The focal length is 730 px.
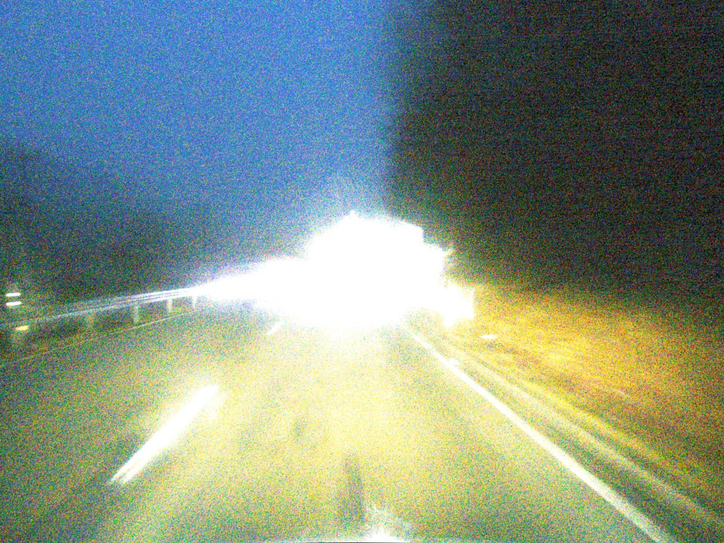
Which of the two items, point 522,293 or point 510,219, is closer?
point 522,293

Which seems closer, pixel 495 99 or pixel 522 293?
pixel 522 293

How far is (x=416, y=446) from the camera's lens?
633cm

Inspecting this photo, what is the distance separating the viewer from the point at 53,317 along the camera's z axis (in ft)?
44.8

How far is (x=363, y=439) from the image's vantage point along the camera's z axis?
658 cm

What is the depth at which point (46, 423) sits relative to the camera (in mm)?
6962

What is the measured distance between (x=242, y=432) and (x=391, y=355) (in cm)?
653

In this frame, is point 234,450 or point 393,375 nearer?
point 234,450

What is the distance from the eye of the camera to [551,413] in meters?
7.59

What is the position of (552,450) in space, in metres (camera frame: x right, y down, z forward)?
(1.62, 1.46, 6.27)

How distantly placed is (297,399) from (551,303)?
7.93 m

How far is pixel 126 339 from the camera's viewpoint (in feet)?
50.8

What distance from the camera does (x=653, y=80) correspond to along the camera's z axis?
1430cm

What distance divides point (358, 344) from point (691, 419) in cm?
838

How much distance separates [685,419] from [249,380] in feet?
17.7

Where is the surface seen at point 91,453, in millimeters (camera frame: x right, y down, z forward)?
(-2212, 1412, 5940)

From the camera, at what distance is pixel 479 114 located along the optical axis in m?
26.3

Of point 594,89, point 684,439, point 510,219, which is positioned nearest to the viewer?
point 684,439

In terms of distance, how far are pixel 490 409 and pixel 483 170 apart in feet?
63.3

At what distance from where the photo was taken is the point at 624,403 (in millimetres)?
7846

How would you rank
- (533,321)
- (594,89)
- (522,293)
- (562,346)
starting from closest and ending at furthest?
(562,346) → (533,321) → (594,89) → (522,293)

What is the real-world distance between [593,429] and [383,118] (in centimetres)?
2626

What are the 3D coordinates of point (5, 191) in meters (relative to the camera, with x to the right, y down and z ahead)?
(-12.73, -2.73, 25.88)
